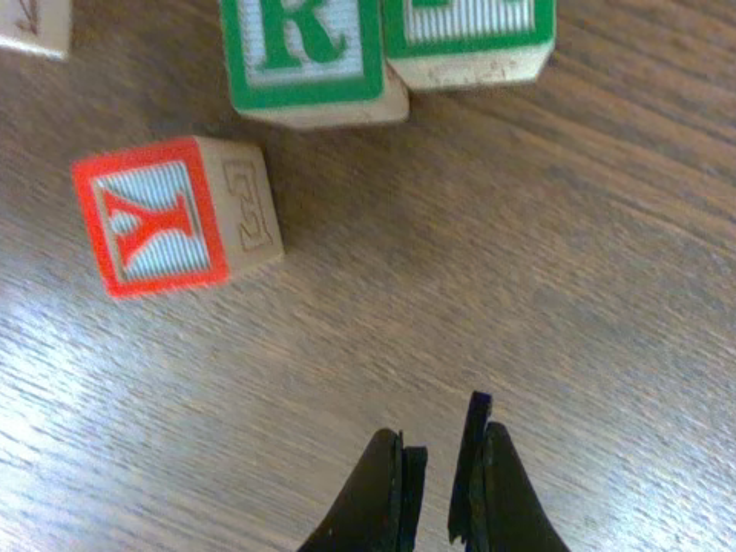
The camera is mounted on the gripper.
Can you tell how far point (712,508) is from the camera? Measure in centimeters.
12.2 centimeters
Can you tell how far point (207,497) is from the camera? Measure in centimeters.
15.6 centimeters
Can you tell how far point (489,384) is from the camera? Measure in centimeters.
12.9 centimeters
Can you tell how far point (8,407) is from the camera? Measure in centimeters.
16.6 centimeters
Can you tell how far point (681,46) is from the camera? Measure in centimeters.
10.3 centimeters
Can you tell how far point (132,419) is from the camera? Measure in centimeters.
15.6 centimeters
